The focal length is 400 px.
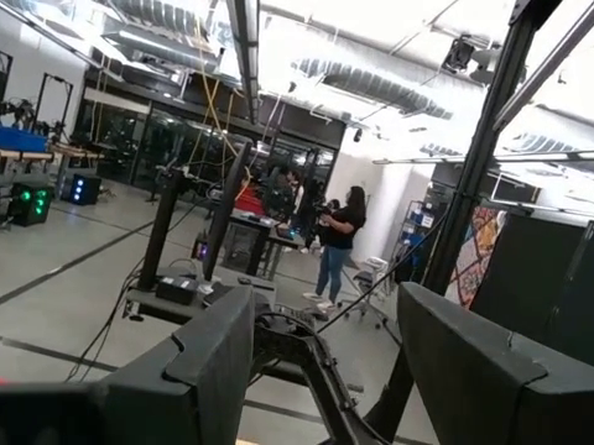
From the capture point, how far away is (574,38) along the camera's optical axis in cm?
58.8

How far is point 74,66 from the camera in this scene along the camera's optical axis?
5656 millimetres

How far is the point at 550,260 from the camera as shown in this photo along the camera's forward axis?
3.244m

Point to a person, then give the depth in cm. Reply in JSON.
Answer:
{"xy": [337, 241], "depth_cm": 450.6}

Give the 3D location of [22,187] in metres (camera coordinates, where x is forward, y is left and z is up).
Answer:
(4.423, 3.099, 0.398)

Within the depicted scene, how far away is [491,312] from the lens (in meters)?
3.593

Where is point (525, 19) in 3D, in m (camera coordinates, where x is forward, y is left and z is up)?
(0.688, -0.389, 0.347)

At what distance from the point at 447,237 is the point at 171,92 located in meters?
5.830

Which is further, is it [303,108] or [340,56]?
[303,108]

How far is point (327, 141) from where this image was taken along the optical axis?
5.965 metres

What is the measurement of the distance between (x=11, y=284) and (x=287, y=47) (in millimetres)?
3571

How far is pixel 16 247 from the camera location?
3.783 metres

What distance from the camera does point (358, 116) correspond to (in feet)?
18.927

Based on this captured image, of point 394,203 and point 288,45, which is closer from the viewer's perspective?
point 288,45

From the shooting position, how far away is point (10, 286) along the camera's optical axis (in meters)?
3.061

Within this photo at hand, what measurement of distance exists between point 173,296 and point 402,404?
0.776 meters

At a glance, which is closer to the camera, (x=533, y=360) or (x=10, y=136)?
(x=533, y=360)

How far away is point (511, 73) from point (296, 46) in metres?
4.198
